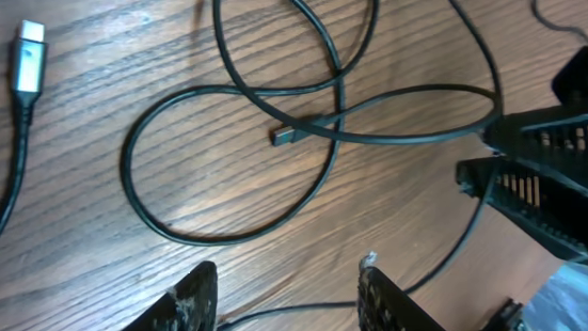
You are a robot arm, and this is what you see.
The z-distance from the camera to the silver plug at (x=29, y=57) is 13.6 cm.
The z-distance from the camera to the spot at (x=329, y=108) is 24.4 cm.
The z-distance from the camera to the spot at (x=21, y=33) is 13.6 cm.
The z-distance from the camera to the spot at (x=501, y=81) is 36.9 cm.
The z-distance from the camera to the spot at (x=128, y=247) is 18.8 cm.
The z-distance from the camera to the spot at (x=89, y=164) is 16.7 cm.
